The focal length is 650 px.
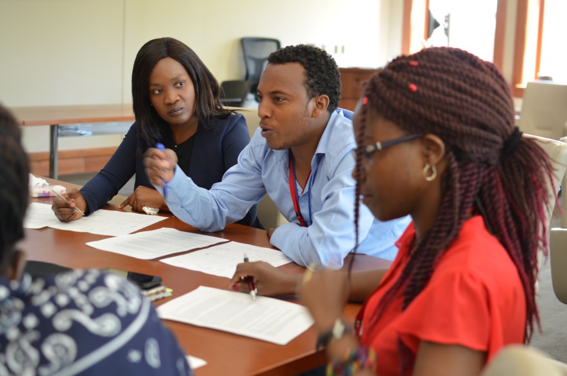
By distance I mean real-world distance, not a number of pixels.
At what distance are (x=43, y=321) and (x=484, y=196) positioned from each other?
78 cm

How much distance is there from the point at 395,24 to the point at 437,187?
30.5 feet

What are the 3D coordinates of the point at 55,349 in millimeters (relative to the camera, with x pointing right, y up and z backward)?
(-254, -179, -718)

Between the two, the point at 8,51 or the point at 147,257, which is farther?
the point at 8,51

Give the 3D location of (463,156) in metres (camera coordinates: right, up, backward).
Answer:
(0.31, 0.05, -1.13)

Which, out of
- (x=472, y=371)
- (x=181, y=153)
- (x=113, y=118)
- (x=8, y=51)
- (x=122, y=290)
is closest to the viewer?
(x=122, y=290)

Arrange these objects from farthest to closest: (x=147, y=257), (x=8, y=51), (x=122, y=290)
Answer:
1. (x=8, y=51)
2. (x=147, y=257)
3. (x=122, y=290)

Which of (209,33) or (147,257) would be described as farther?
(209,33)

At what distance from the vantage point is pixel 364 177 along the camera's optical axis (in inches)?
48.1

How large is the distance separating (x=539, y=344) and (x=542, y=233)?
1.93m

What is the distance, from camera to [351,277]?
1555mm

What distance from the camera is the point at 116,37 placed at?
6.95m

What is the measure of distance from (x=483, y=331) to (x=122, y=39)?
21.7 ft

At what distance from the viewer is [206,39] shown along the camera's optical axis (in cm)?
771

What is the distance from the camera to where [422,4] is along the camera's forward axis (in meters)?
9.46

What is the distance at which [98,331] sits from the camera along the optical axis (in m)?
0.74

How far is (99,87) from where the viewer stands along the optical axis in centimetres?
693

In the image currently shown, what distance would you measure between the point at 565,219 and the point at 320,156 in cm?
108

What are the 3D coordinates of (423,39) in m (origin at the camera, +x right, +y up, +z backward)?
(2.04, 2.16, -9.41)

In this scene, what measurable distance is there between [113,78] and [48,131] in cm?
91

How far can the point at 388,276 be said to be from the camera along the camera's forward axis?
1332 mm

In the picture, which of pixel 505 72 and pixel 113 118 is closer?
pixel 113 118

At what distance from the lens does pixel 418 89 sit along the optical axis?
1128 mm
